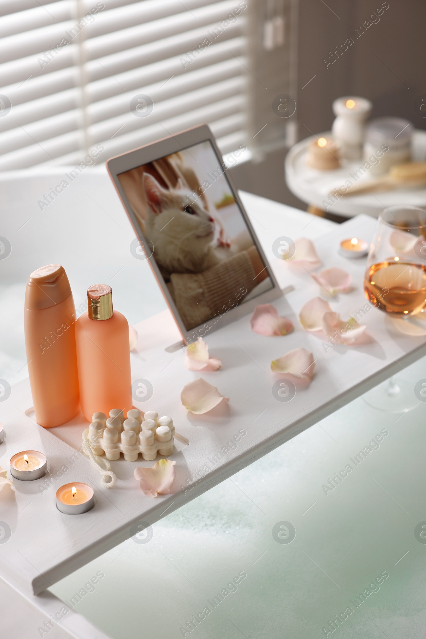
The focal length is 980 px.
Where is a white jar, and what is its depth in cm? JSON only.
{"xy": [351, 125], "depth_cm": 207.8}
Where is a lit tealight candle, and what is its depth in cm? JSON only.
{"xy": [74, 498], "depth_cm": 97.0}
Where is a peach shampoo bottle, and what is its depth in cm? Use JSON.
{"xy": [52, 346], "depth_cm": 100.9}
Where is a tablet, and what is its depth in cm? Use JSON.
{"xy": [193, 230], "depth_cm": 120.2}
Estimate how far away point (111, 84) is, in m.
2.416
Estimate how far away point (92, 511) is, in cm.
96.1
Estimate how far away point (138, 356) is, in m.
1.165
